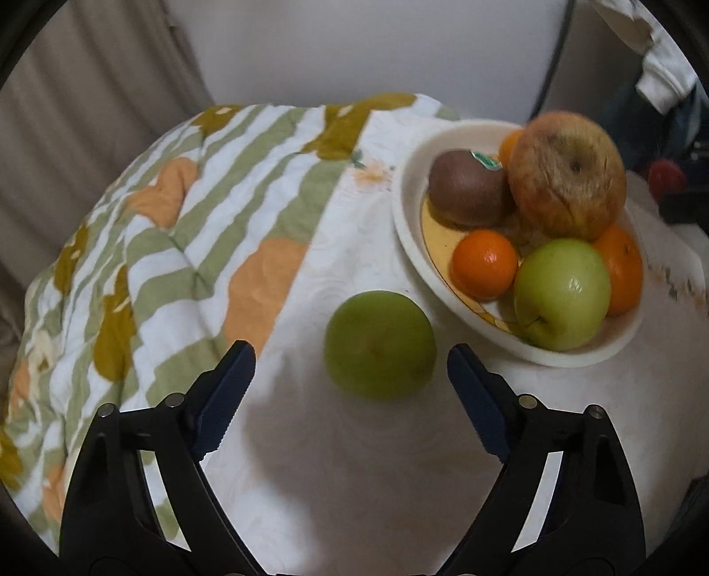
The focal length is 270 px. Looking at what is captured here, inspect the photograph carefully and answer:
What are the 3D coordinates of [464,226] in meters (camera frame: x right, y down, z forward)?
(0.073, -0.030, 0.168)

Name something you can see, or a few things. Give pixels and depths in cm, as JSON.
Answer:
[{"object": "loose green fruit", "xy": [380, 346], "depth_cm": 11.1}, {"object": "white bowl", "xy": [408, 222], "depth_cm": 14.3}, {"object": "green apple", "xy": [561, 293], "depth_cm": 8.8}, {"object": "large yellow-red apple", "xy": [567, 173], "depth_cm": 9.1}, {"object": "kiwi", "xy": [470, 188], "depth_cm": 14.0}]

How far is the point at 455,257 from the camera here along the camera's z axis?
13.3 cm

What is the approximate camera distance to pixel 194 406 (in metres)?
0.06

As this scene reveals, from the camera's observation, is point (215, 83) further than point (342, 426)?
Yes

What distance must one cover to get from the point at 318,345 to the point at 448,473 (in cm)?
10.2

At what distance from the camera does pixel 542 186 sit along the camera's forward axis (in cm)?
10.0

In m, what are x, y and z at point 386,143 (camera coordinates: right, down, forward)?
(0.030, -0.116, 0.227)

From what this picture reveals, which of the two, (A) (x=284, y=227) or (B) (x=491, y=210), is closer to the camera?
(B) (x=491, y=210)

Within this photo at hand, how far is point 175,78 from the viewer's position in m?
0.73

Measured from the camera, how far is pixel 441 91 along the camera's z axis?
1.927 feet

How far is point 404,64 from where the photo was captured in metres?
0.56

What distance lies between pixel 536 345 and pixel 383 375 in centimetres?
7.6

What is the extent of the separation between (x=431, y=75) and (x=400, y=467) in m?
0.78

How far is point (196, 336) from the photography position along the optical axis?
12.24 inches

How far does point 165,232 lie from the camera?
1.498 ft

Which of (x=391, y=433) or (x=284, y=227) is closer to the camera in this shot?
(x=391, y=433)

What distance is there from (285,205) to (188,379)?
28.1 cm
